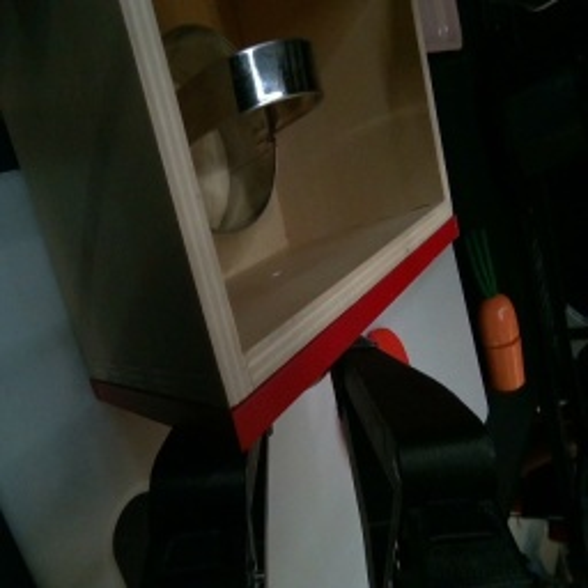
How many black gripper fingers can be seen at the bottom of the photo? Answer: Two gripper fingers
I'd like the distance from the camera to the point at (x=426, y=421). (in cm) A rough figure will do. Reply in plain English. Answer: The point at (x=426, y=421) sits about 8 cm away.
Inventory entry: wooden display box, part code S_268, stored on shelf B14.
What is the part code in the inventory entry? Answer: S_268
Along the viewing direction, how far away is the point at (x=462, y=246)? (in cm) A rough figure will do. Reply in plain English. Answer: About 34 cm from the camera.
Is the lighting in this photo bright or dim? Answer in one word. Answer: Dim
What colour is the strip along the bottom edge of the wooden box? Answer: The strip along the bottom edge of the box is red.
